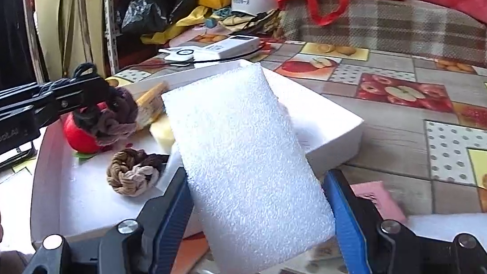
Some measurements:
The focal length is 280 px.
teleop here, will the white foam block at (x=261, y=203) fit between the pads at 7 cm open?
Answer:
Yes.
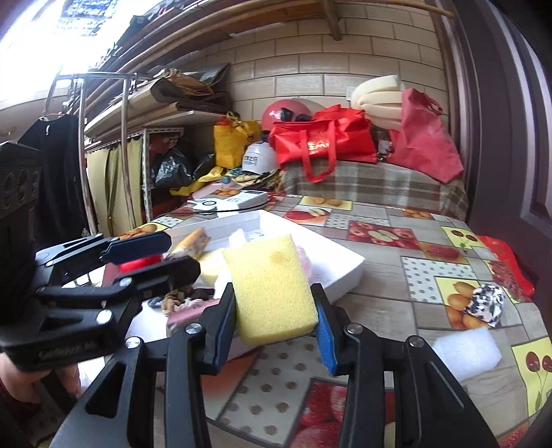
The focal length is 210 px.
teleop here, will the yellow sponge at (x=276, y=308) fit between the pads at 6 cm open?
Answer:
Yes.
